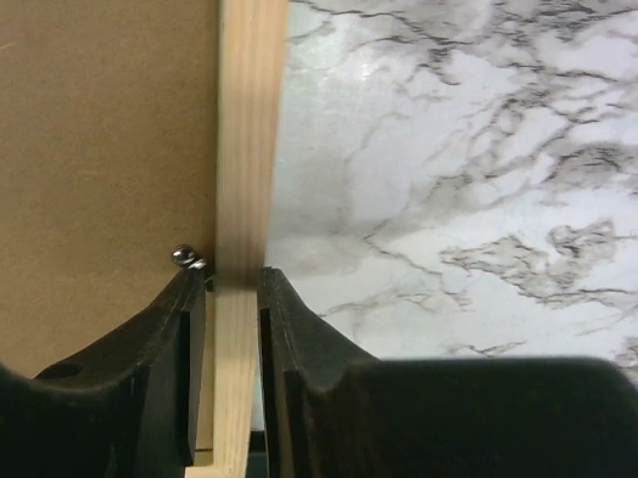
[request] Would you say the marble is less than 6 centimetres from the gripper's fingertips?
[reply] nope
